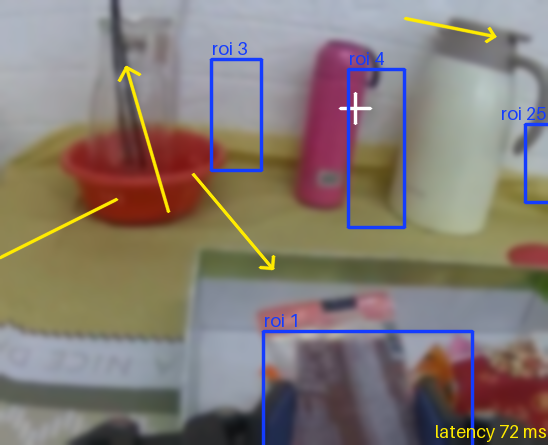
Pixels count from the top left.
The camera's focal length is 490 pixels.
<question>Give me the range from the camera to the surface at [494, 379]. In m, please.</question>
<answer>0.268 meters</answer>
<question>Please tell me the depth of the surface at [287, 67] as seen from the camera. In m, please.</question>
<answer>0.599 meters</answer>
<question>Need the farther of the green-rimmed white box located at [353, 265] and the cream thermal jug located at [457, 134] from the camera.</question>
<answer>The cream thermal jug</answer>
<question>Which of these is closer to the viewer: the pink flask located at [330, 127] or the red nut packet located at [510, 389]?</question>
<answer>The red nut packet</answer>
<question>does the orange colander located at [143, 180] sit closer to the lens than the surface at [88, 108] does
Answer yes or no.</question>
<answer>Yes</answer>
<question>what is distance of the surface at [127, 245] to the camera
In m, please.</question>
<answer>0.459 meters</answer>
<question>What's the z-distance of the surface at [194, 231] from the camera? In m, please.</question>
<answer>0.493 meters</answer>
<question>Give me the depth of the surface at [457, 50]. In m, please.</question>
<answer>0.508 meters</answer>
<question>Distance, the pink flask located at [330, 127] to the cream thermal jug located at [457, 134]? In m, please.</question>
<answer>0.148 meters</answer>
